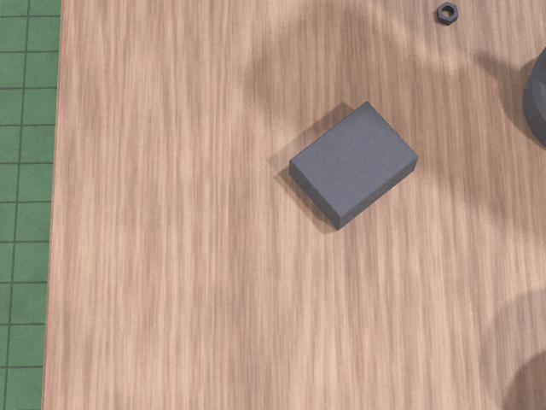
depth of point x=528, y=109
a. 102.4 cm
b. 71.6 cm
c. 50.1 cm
b.
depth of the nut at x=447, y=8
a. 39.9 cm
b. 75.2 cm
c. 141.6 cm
b.
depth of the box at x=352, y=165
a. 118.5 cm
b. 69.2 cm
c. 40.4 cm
b.
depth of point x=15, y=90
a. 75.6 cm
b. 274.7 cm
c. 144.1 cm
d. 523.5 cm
c.
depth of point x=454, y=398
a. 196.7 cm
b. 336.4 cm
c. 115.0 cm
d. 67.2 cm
d.
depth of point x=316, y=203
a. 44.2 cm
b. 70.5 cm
b.
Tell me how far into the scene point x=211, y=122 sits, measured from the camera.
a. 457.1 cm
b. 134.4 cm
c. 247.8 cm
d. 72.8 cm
d.
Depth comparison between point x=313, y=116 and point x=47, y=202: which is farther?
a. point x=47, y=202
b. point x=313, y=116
a.
